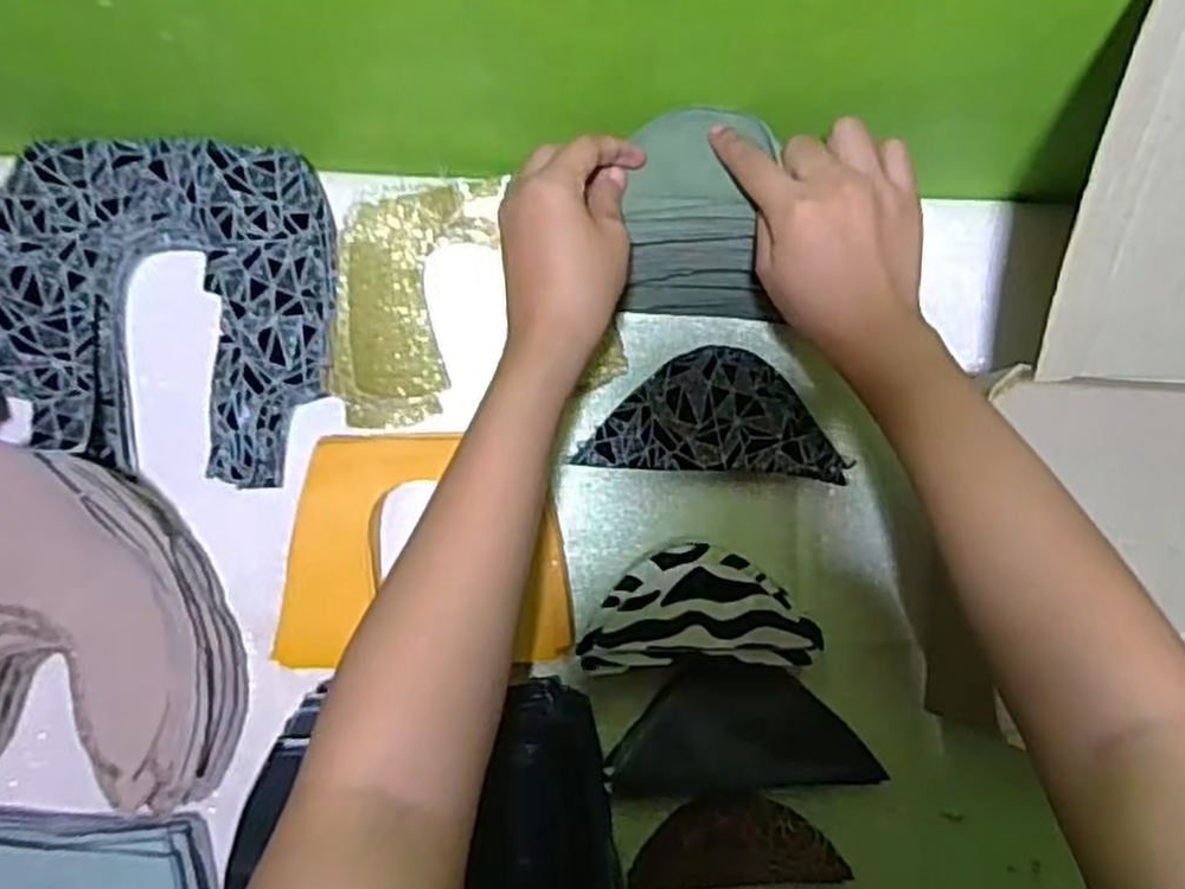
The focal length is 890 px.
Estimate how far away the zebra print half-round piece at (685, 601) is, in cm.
45.3
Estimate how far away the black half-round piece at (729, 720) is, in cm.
49.1
